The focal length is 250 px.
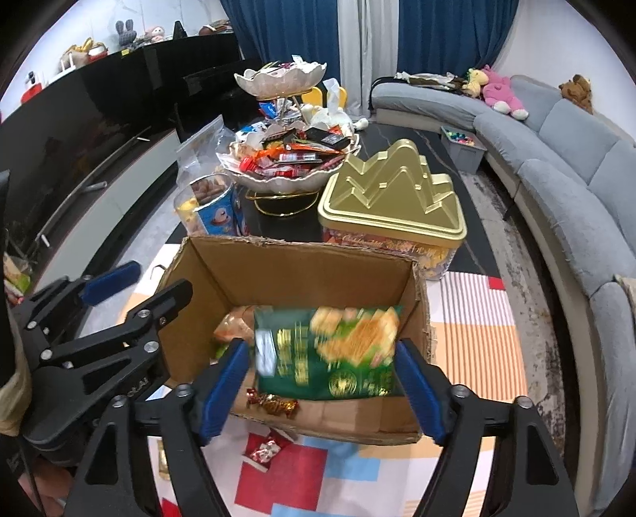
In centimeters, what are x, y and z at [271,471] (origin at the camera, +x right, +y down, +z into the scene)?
(-5.9, 23.3, 21.6)

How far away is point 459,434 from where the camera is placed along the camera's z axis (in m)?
0.055

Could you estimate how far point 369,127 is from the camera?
794 mm

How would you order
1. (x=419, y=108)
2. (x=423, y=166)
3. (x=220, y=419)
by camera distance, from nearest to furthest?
(x=220, y=419)
(x=423, y=166)
(x=419, y=108)

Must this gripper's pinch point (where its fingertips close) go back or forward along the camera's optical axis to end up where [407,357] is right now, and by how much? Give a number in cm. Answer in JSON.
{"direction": "back", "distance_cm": 2.7}

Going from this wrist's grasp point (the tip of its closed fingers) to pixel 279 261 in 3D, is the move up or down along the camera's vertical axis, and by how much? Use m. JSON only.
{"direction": "up", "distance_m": 0.049}

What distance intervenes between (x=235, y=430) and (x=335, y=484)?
0.456 feet

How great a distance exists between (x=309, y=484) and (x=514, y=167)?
54.60 inches

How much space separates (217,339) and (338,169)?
32.4cm

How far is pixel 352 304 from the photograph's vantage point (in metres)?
0.278

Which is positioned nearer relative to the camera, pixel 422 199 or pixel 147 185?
pixel 422 199

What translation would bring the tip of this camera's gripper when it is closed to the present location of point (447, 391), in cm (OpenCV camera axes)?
(4.7, 0.8, -5.3)

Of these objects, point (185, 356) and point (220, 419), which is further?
point (185, 356)

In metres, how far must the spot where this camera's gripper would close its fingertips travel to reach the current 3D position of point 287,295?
0.167

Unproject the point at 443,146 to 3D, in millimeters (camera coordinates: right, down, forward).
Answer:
(430, -450, 703)

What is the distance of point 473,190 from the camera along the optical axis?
1.216m

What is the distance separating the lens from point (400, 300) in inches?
9.84

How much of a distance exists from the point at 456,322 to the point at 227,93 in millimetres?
2082

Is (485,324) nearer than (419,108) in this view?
Yes

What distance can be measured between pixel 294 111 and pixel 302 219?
0.529m

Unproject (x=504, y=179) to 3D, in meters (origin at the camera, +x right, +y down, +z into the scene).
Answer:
(1.020, -0.525, 1.013)

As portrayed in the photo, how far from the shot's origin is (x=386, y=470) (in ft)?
0.690

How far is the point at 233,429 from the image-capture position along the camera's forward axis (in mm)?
248

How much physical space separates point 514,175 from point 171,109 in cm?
211.6

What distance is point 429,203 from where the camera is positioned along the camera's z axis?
28.7 cm

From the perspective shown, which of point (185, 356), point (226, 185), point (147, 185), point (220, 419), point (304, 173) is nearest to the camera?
point (220, 419)

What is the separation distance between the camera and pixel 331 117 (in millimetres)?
619
